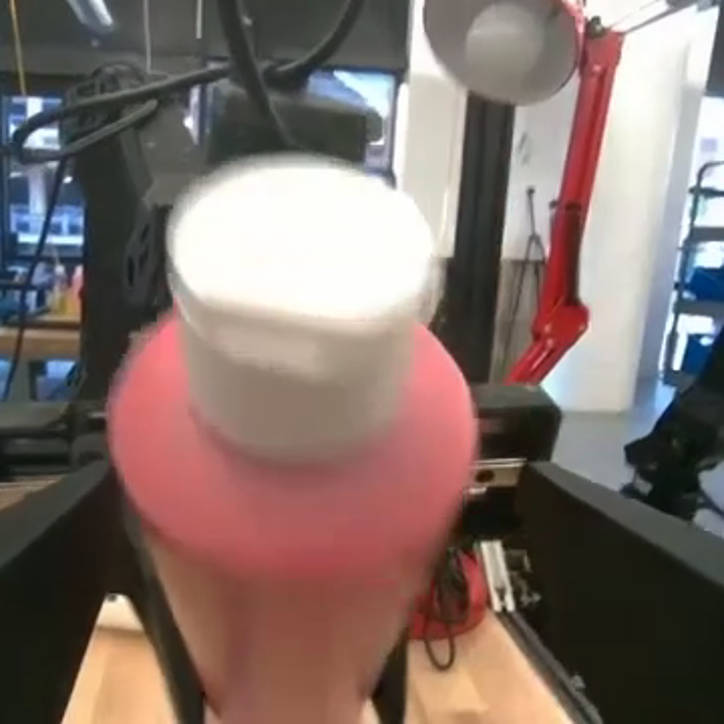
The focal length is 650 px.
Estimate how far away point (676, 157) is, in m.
4.13
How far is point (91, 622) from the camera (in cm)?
9.2
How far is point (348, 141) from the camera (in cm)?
24.0
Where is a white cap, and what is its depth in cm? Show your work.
Location: (300, 272)
Edges: (177, 307), (433, 307)
Size in the image = 433 - 177 = 256 px
Actual size ~ 2.6 cm
Depth = focal length * actual size / size in the image = 650 * 2.6 / 256 = 6.6 cm
